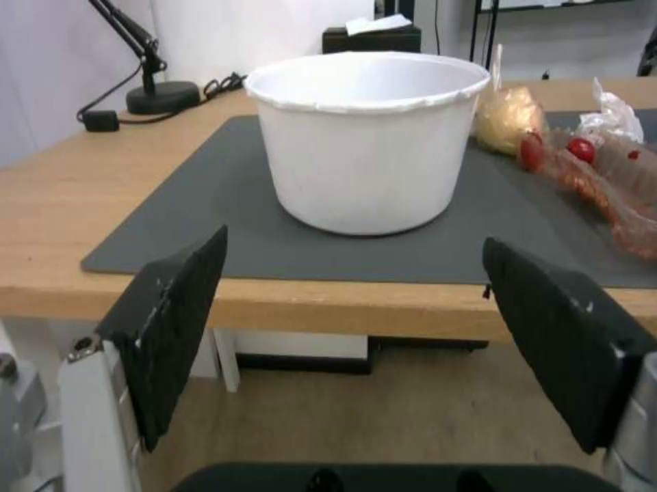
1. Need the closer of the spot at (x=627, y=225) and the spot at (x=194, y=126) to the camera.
the spot at (x=627, y=225)
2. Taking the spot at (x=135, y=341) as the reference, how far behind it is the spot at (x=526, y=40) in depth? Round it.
270cm
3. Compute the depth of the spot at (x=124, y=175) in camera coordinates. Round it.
45cm
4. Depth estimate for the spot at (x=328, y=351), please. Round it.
122cm
